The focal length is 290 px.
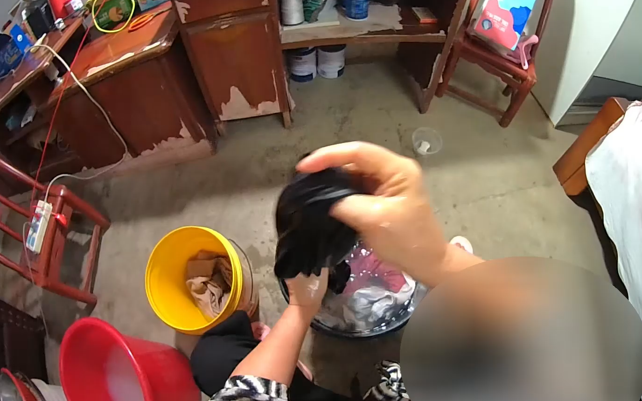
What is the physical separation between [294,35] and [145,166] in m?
0.79

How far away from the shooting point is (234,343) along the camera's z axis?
43.7 centimetres

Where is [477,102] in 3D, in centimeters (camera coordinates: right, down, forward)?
(72.9, -45.8, 115.2)

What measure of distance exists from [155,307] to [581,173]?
1526 millimetres

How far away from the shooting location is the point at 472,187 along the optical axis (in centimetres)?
97.4

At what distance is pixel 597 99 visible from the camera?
78.8 cm

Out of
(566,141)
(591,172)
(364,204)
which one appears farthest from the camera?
(566,141)

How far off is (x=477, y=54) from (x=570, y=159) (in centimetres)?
60.0

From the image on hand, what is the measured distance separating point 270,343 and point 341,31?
84.9 cm

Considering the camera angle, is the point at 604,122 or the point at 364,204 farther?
the point at 604,122

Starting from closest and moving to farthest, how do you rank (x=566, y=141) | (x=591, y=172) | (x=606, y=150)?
(x=606, y=150)
(x=591, y=172)
(x=566, y=141)

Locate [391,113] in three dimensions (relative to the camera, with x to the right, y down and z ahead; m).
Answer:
(0.298, -0.375, 1.167)

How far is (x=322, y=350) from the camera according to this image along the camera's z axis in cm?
92.1

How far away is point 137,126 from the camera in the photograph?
2.788 feet

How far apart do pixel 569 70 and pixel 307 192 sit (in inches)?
56.54

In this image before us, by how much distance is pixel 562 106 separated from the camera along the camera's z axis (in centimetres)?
99.0

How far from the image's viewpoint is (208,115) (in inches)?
38.27

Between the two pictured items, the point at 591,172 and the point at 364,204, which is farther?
the point at 591,172

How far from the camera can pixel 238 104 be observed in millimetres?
948

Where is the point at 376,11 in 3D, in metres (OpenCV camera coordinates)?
(0.177, -0.656, 0.830)

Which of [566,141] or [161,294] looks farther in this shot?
[566,141]

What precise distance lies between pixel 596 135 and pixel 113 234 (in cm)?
195.1

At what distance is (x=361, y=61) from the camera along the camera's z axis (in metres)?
1.30
